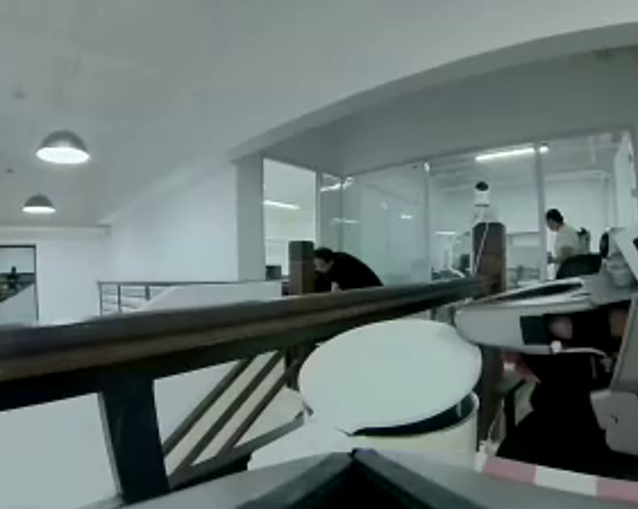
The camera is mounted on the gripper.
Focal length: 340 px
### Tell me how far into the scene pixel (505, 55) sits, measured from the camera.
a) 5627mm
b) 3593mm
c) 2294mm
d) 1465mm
d

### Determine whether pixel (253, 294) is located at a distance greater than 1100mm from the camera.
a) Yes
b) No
a

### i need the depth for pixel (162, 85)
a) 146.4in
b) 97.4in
a

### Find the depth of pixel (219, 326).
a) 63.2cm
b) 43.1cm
b

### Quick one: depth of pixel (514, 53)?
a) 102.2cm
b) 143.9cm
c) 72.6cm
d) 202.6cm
b

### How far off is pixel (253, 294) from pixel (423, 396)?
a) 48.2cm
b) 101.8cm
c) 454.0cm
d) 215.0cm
d

